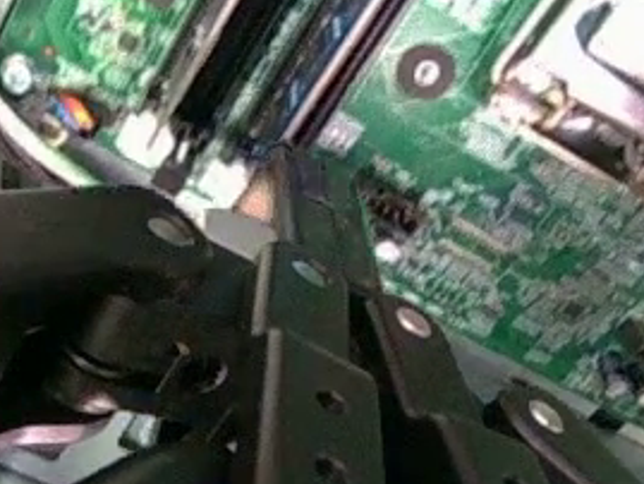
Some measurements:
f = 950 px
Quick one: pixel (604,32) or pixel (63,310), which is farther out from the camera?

Probably pixel (604,32).

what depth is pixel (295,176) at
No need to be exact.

It's 16 cm away.

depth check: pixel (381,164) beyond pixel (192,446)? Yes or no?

yes

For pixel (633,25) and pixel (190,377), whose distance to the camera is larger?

I think pixel (633,25).

